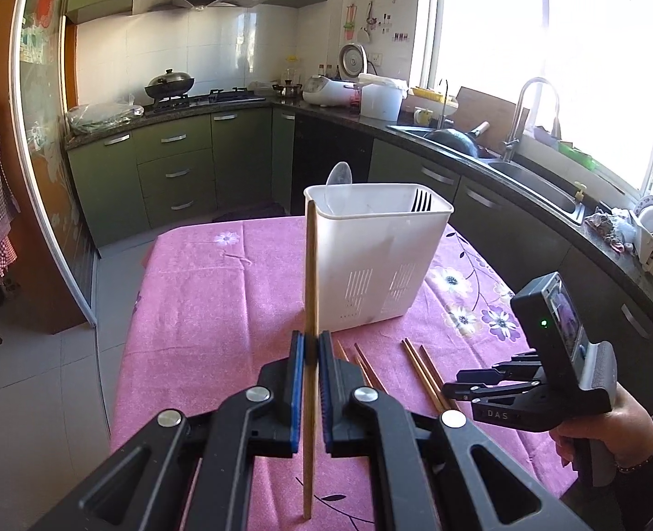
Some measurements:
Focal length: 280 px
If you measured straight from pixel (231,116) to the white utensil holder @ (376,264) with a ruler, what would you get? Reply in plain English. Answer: The distance from pixel (231,116) to the white utensil holder @ (376,264) is 156.4cm.
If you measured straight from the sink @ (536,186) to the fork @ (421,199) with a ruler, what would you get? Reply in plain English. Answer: The distance from the sink @ (536,186) to the fork @ (421,199) is 95.3cm.
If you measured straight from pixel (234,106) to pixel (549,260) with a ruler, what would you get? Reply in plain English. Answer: The distance from pixel (234,106) to pixel (549,260) is 166.3cm.
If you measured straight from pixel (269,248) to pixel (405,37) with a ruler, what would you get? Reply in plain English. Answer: The distance from pixel (269,248) to pixel (405,37) is 159.1cm.
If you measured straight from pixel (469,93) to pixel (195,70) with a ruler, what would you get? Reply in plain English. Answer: The distance from pixel (469,93) to pixel (195,70) is 177.4cm.
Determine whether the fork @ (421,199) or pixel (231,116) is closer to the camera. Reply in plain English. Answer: Between pixel (231,116) and the fork @ (421,199), the nearer to the camera turns out to be the fork @ (421,199).
